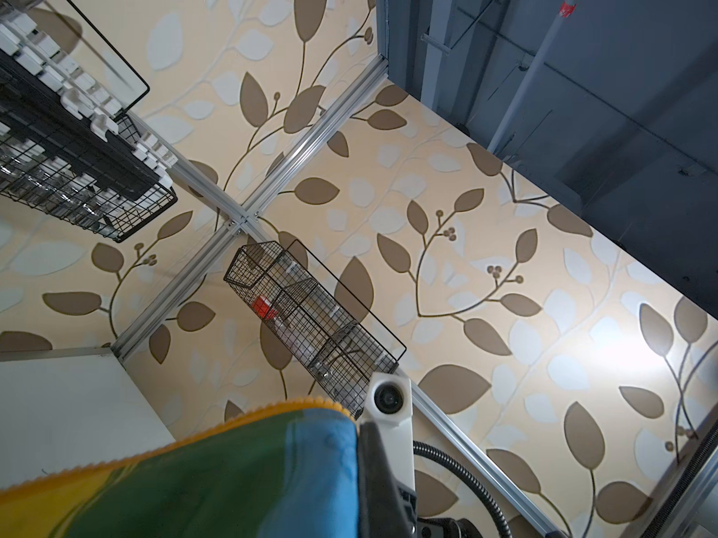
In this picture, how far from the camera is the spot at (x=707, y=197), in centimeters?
237.8

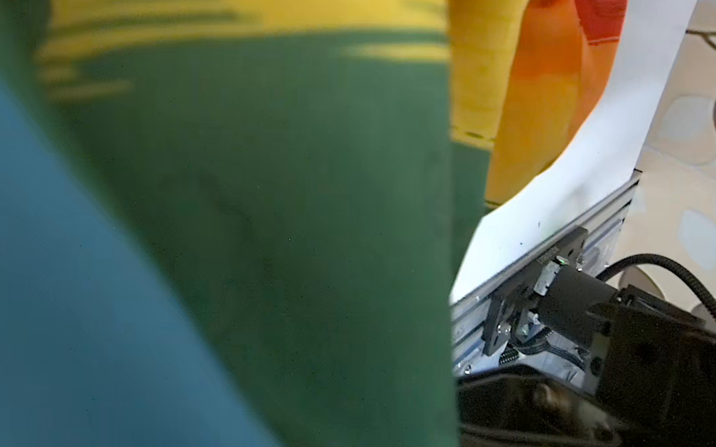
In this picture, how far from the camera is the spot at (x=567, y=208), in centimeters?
49.3

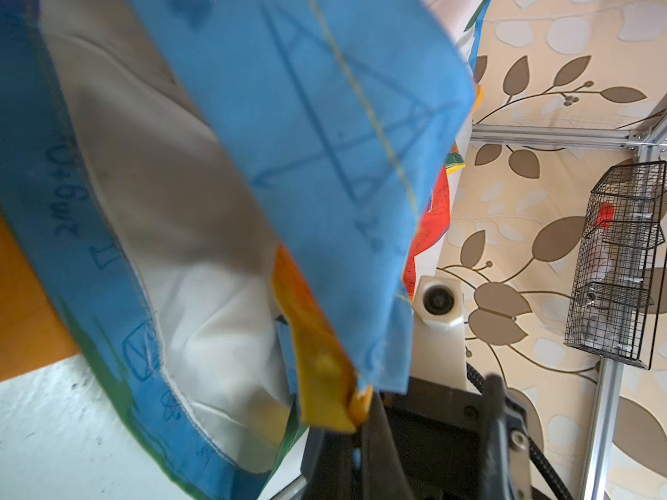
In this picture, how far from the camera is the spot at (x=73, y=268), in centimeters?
10.1

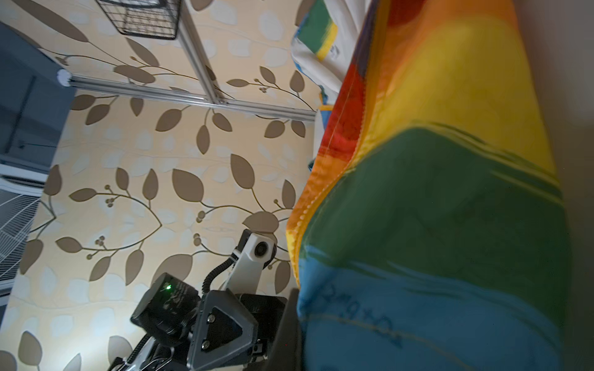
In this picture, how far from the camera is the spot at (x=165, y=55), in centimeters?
64.9

